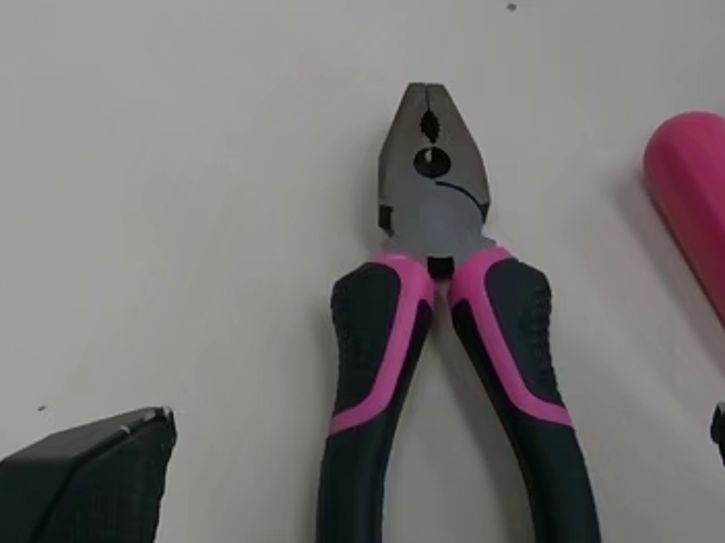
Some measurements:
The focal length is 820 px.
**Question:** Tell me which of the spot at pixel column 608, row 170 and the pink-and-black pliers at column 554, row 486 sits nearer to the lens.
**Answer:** The pink-and-black pliers at column 554, row 486, it seems.

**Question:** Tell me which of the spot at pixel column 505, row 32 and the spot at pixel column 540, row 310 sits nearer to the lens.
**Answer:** The spot at pixel column 540, row 310, it seems.

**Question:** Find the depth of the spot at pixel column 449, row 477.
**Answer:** About 16.2 cm.

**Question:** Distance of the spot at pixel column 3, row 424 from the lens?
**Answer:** The camera is 17.5 cm from the spot at pixel column 3, row 424.

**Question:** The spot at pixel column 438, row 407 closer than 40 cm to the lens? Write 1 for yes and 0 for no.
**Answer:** 1

